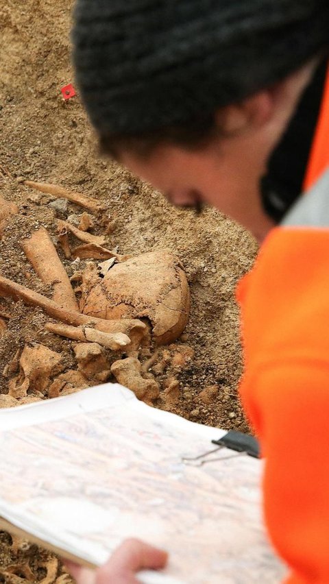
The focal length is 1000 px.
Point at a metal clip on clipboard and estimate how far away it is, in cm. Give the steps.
Position in the image: (230, 444)
Opposite edges: (181, 461), (256, 440)
Apparent size = sqrt((256 - 181)^2 + (461 - 440)^2) = 78 px
True size ≈ 5.8 cm
Depth = focal length * true size / apparent size = 1000 * 5.8 / 78 = 74.4 cm
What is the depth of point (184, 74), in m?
0.505
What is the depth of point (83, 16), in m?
0.514
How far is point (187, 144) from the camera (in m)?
0.525
